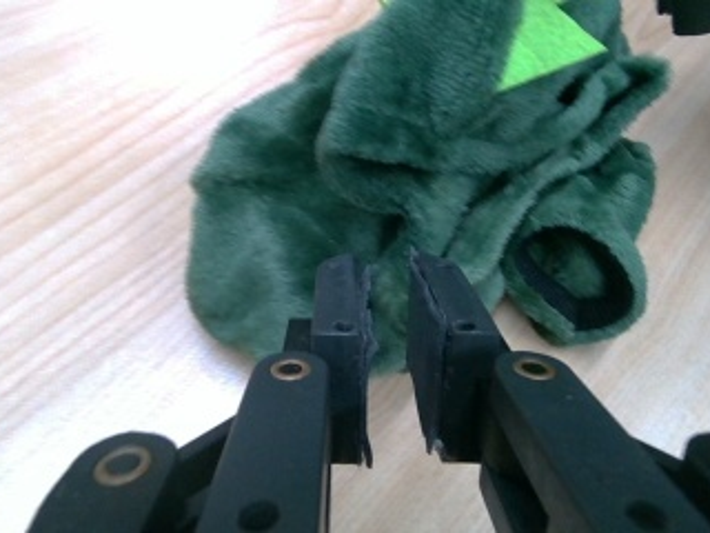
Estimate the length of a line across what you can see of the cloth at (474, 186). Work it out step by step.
Physical span ≈ 15.9 cm
Endpoints: (194, 186), (653, 186)
Span in the image = 653 - 194 = 459 px
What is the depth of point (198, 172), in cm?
14.9
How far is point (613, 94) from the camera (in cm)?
15.3
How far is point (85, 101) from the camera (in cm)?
20.3
